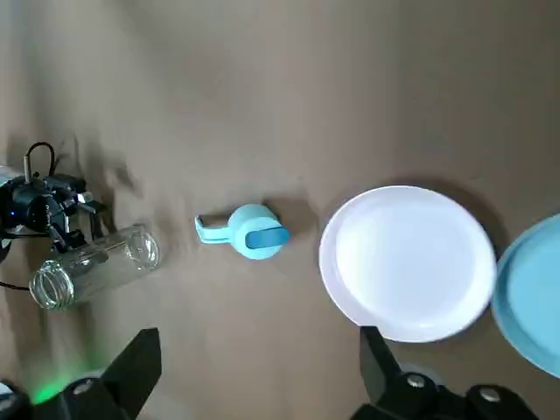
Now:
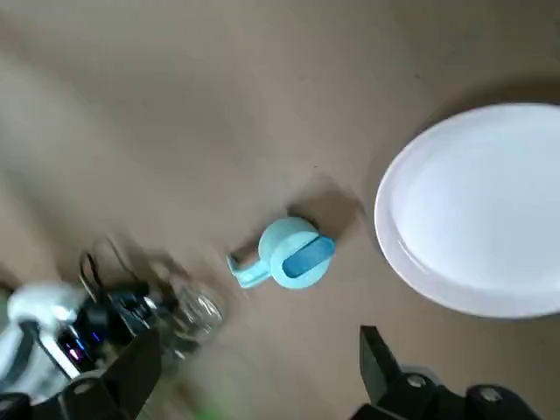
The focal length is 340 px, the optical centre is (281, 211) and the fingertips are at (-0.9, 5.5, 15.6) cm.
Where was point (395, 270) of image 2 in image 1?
[322, 278]
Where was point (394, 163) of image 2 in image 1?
[352, 200]
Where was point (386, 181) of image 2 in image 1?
[341, 211]
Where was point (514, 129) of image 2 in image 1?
[434, 210]
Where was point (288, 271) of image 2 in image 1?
[248, 242]
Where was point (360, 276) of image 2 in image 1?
[295, 272]
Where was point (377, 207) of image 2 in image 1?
[328, 228]
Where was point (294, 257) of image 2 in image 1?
[257, 233]
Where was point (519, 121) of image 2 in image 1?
[437, 206]
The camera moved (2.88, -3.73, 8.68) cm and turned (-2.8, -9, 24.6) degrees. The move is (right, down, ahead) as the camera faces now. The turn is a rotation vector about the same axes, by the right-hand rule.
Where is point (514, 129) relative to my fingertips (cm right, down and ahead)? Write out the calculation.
In image 1: (434, 210)
Lens distortion: small, but the shift is too small to rely on once the turn is undone
Depth by eye: about 23.9 cm
Right of the camera: about 16.6 cm
Down from the camera: about -5.8 cm
Offset = (right, down, depth) - fingertips = (16.6, -5.8, 23.9) - (-0.9, 5.5, 15.6) = (17.5, -11.3, 8.3) cm
Between the fingers? no
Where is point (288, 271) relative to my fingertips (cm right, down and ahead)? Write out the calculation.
In image 1: (248, 242)
Lens distortion: small
Without the rotation = (248, 242) rotated by (2.8, 9, -24.6) degrees = (312, 225)
Parallax in y = 225 - 271 = -46 px
Pixels from centre = 225 - 211 = 14 px
Depth = (focal length * move down - pixels from centre * move ahead) / parallax = (340 * (-3.73) - 14 * 8.68) / (-46) = (-1268.2 - 121.52) / (-46) = -1389.72 / (-46) = 30.2 cm
Right of the camera = (x - centre x) * depth / focal length = (288 - 281) * 30.2 / 340 = 0.6 cm
Down from the camera = (y - centre y) * depth / focal length = (271 - 211) * 30.2 / 340 = 5.3 cm
Offset = (right, down, depth) - fingertips = (0.6, 5.3, 30.2) - (-0.9, 5.5, 15.6) = (1.5, -0.2, 14.6) cm
Between the fingers? no
